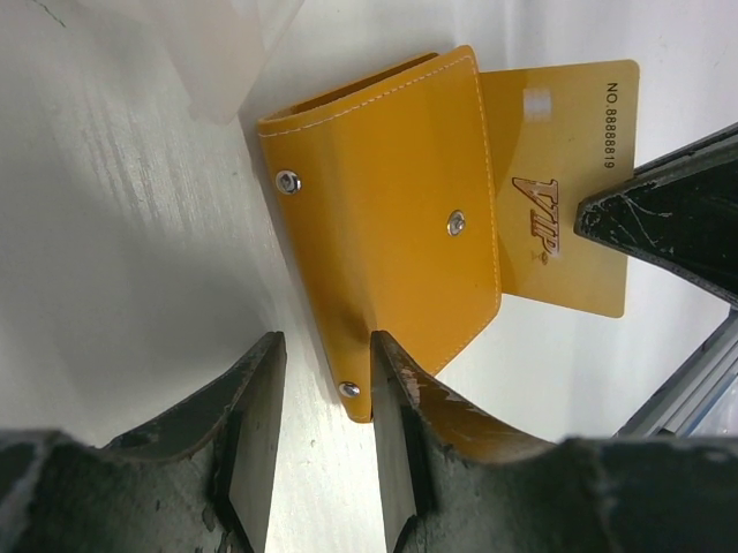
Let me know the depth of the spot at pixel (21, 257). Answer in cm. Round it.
The spot at pixel (21, 257) sits about 10 cm away.

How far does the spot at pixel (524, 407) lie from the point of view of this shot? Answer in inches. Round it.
Approximately 11 in.

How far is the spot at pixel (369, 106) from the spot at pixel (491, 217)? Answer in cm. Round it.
The distance is about 7 cm.

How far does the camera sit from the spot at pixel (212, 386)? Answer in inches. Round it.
The depth is 4 in.

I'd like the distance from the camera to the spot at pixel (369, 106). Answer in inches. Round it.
Around 5 in.

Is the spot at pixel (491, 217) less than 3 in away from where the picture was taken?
no

